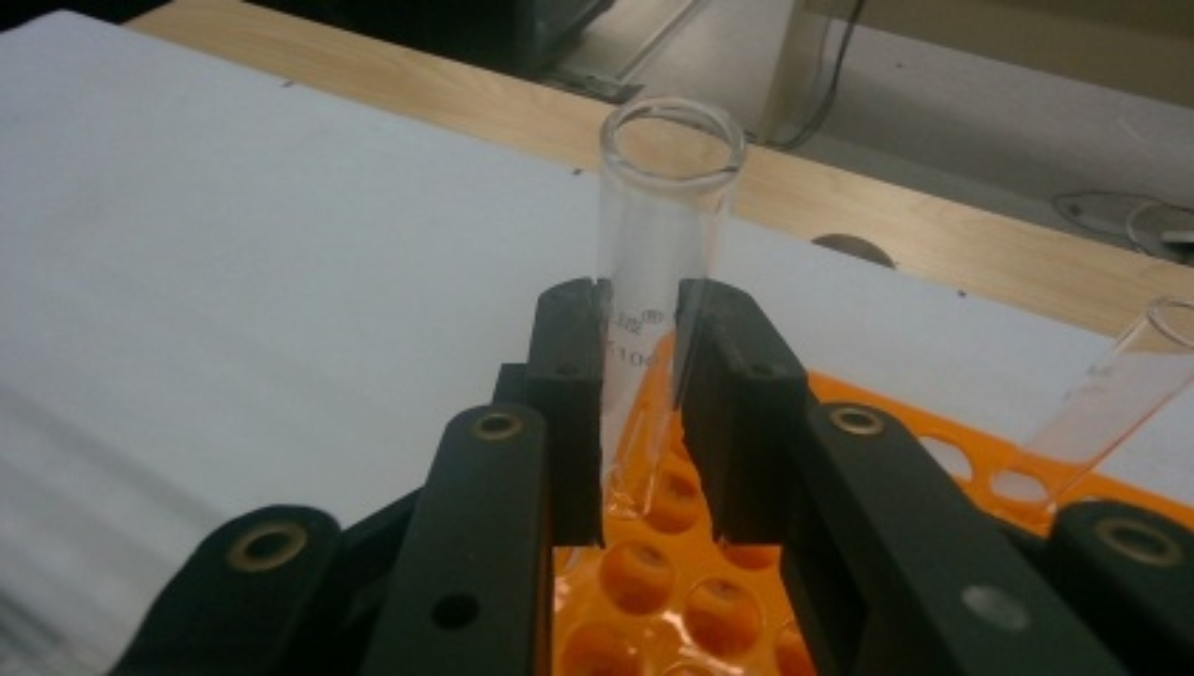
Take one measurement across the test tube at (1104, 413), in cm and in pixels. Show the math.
Physical size ≈ 1.6 cm
Endpoints: (1076, 387), (1129, 437)
Size in the image = √((1129 - 1076)² + (437 - 387)²) = 73 px
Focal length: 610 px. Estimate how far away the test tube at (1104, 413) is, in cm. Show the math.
Distance = focal length · physical size / size in the image = 610 · 1.6 / 73 = 13.4 cm
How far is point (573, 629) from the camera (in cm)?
14.4
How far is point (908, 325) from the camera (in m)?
0.273
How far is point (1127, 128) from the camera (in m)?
1.694
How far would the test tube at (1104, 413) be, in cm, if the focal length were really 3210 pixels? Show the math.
Distance = focal length · physical size / size in the image = 3210 · 1.6 / 73 = 70.4 cm
